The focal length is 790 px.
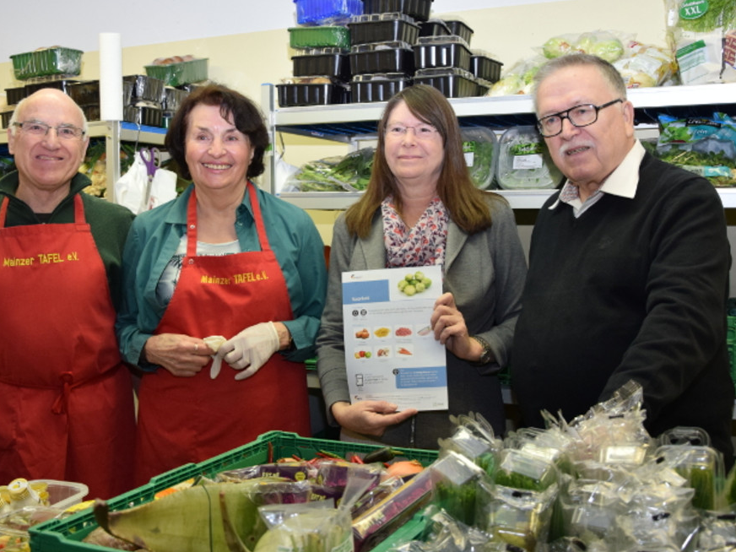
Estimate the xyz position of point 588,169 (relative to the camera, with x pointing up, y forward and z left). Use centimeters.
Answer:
(27, 202, -56)

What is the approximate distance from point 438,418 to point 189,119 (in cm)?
120

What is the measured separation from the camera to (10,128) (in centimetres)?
247

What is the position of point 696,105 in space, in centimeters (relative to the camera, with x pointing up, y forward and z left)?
(56, 264, -108)

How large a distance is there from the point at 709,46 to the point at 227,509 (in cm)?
225

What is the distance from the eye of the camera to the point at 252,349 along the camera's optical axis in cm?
227

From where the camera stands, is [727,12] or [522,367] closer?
[522,367]

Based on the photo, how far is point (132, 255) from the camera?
247cm

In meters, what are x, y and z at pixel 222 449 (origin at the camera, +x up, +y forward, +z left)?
(-0.53, 2.39, 0.45)

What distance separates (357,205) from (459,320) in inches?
22.4

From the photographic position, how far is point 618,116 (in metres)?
2.03

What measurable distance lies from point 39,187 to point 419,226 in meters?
1.21

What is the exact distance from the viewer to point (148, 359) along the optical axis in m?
2.36

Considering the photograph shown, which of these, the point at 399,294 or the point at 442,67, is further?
the point at 442,67

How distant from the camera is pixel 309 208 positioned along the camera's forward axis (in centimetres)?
329

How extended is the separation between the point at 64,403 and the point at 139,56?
9.45 feet

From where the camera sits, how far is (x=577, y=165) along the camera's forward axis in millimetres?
2029

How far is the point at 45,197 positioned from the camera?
8.19ft

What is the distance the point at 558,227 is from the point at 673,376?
0.64 metres

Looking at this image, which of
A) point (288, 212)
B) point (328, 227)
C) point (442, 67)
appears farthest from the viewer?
point (328, 227)

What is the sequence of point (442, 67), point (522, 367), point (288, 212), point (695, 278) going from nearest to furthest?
point (695, 278) → point (522, 367) → point (288, 212) → point (442, 67)

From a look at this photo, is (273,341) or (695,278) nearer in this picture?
(695,278)

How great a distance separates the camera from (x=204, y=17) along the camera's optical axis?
14.8ft
